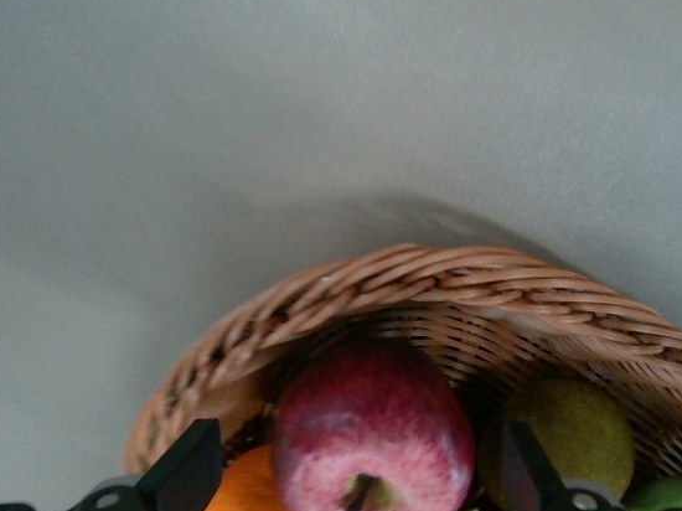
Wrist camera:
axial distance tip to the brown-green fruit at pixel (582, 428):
3.1 cm
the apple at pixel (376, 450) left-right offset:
right by 0.5 cm
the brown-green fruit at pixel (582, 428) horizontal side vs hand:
right
